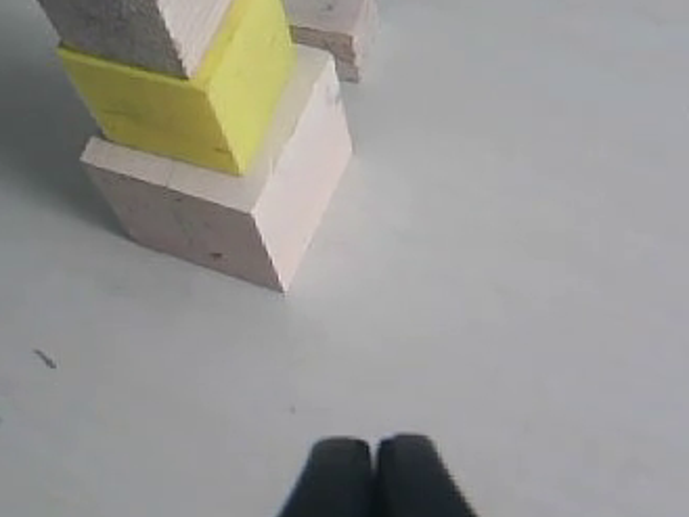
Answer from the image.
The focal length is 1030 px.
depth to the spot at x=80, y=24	359 millimeters
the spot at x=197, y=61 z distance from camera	366 millimeters
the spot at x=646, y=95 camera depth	497 millimeters
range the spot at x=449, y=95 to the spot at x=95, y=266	192 millimeters
